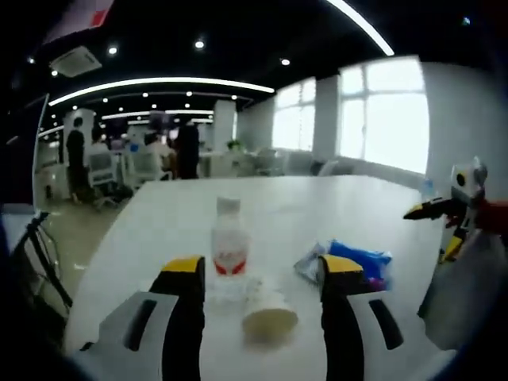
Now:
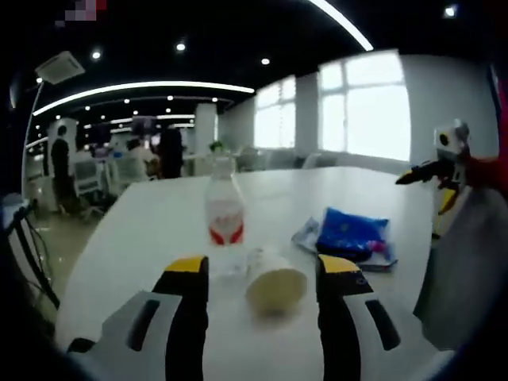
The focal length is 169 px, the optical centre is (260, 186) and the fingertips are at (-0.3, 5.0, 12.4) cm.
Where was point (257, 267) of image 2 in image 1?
[253, 302]
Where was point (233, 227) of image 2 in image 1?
[236, 261]
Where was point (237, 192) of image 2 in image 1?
[242, 226]
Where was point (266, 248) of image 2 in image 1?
[265, 280]
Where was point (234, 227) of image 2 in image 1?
[236, 261]
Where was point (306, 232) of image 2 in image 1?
[310, 259]
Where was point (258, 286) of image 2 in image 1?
[253, 319]
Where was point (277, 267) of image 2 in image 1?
[271, 307]
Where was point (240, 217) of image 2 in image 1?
[242, 253]
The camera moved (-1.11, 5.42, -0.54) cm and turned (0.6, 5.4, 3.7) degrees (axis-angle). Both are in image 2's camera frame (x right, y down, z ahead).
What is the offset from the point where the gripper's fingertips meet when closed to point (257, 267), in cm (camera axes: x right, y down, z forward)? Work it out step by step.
Same point in image 1: (253, 302)
Lens distortion: too large to triangulate
Estimated depth ≈ 17.7 cm
Right of the camera ≈ -0.4 cm
Down from the camera ≈ 9.3 cm
Offset = (right, down, depth) − fingertips = (-0.4, 9.3, 17.7) − (-0.3, 5.0, 12.4) = (-0.1, 4.3, 5.3) cm
Would closing now pinch that exact spot? no
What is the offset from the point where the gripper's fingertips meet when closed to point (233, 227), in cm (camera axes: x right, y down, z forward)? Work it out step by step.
Same point in image 1: (236, 261)
Lens distortion: too large to triangulate
Estimated depth ≈ 21.4 cm
Right of the camera ≈ -3.5 cm
Down from the camera ≈ 5.4 cm
Offset = (right, down, depth) − fingertips = (-3.5, 5.4, 21.4) − (-0.3, 5.0, 12.4) = (-3.2, 0.4, 9.0) cm
Would closing now pinch that exact spot? no
